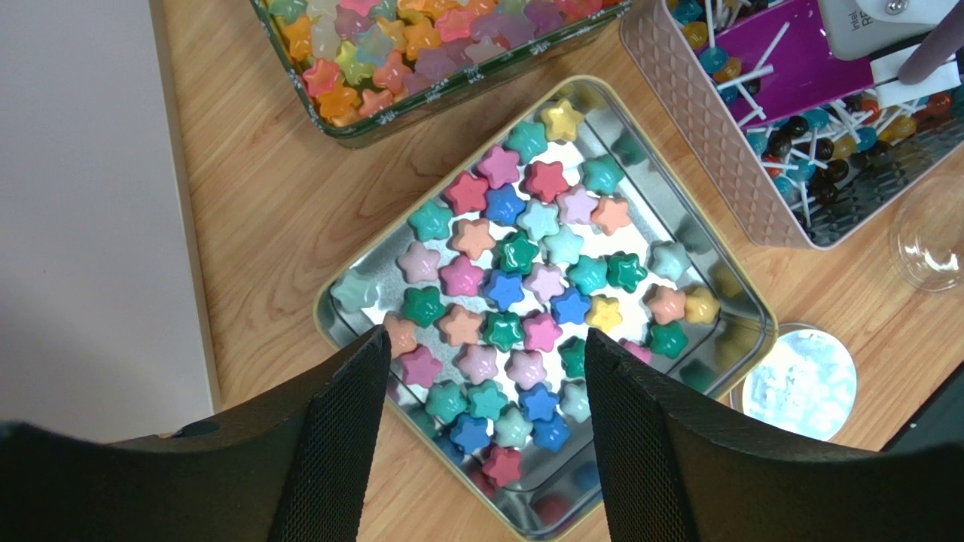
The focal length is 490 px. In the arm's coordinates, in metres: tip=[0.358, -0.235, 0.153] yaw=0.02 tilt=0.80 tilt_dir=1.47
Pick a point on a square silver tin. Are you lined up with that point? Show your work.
Square silver tin: pixel (742, 310)
Where the gripper would land if lowered straight down: (460, 290)
Gap right in the image ≈ 0.165 m
Gap up in the image ≈ -0.012 m
Image right, in the arm's axes = (cos(yaw), sin(yaw)) = (cos(0.02), sin(0.02)) = (1.000, 0.020)
Image up, in the arm's axes = (-sin(yaw), cos(yaw)) = (-0.020, 1.000)
Move = gap right · image right + gap up · image up = 0.165 · (1.000, 0.020) + (-0.012) · (-0.020, 1.000) = (0.165, -0.009) m
Target = tip + move = (0.358, -0.235) + (0.165, -0.009) = (0.523, -0.244) m
Length of the move = √(0.165² + (-0.009)²) = 0.165 m
Lined up (within 0.02 m)? 0.165 ≥ 0.02, so no
